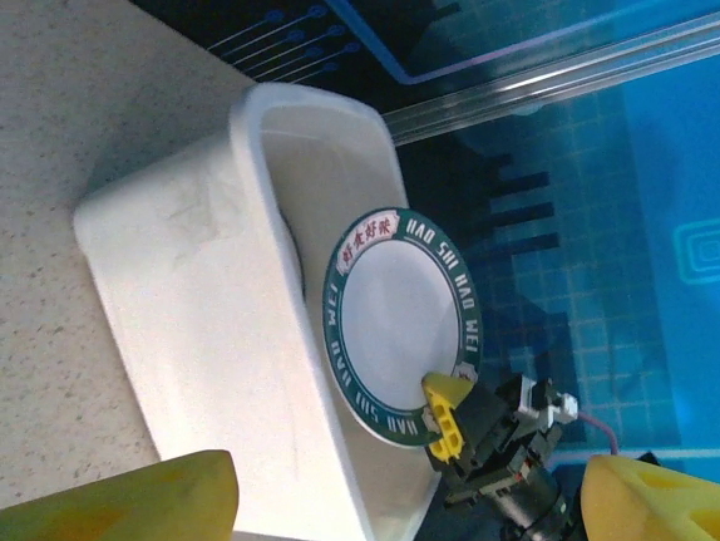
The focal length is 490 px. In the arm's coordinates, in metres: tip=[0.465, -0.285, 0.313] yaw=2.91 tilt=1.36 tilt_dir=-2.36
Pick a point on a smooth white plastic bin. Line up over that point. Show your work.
Smooth white plastic bin: at (188, 313)
Spot straight below the gripper: left of the image
Error right in the image ≈ 0.110 m
Error up in the image ≈ 0.127 m
Image right, in the arm's axes = (cos(yaw), sin(yaw)) = (cos(2.91), sin(2.91)) = (-0.973, 0.230)
Image up, in the arm's axes = (-sin(yaw), cos(yaw)) = (-0.230, -0.973)
Move = error right × image right + error up × image up = 0.110 × (-0.973, 0.230) + 0.127 × (-0.230, -0.973) = (-0.136, -0.098) m
Target = tip + move = (0.465, -0.285) + (-0.136, -0.098) = (0.329, -0.383) m
Distance to move = √((-0.136)² + (-0.098)²) = 0.168 m
Lined up already (within 0.02 m)? 0.168 ≥ 0.02, so no
